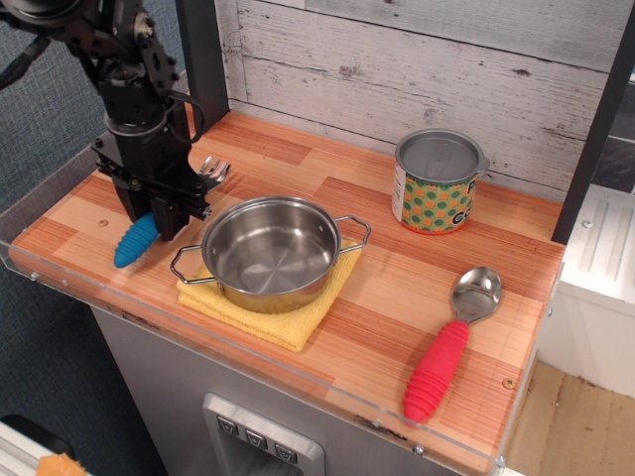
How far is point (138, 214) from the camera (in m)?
0.48
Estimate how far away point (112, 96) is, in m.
0.38
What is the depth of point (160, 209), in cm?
44.5
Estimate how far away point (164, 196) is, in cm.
43.9
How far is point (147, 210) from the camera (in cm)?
48.5
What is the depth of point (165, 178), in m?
0.43
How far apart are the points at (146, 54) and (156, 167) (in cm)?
9.3
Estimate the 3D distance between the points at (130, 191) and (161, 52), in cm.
12.1
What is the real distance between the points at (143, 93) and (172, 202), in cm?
8.9
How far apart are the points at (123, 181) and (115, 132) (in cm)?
6.3
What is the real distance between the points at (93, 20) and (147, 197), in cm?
19.1
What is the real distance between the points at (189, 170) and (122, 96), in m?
0.08
